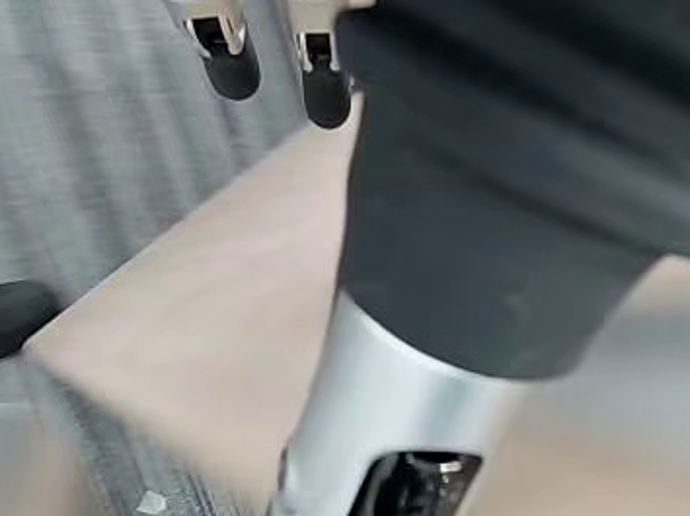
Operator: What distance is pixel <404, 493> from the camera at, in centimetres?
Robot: 8.0 centimetres
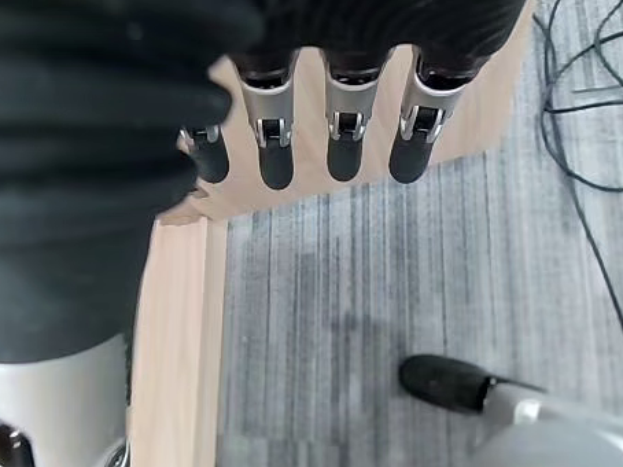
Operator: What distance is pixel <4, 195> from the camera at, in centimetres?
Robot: 4.3 centimetres
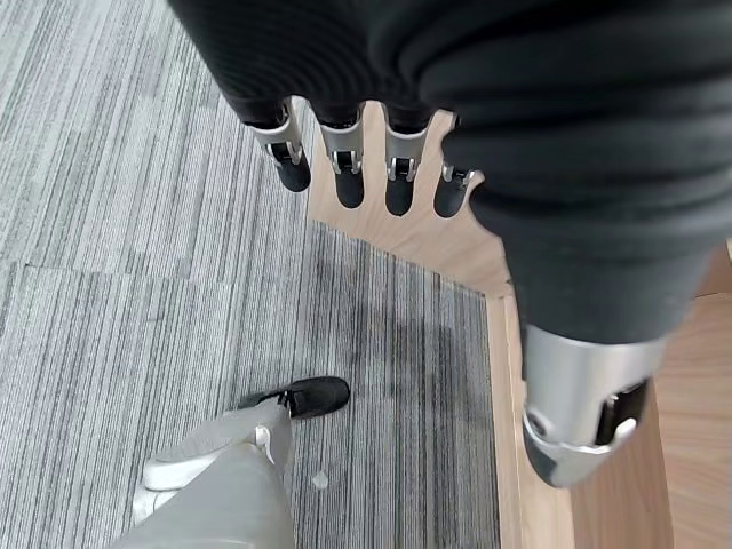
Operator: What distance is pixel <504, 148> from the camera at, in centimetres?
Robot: 5.4 centimetres
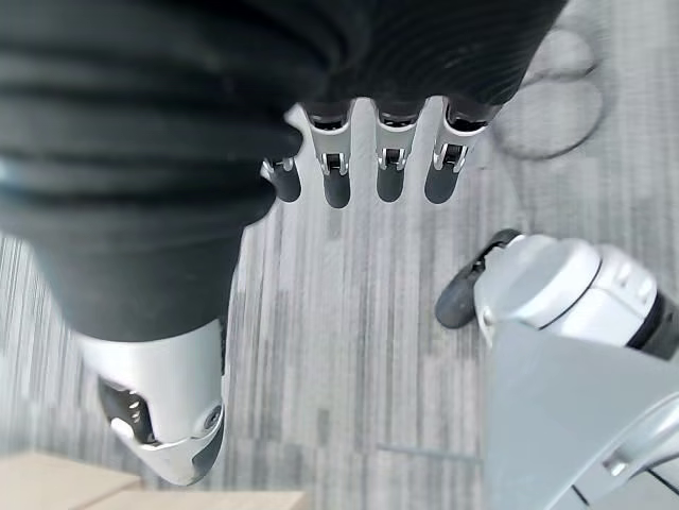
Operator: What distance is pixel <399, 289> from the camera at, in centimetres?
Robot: 58.1 centimetres
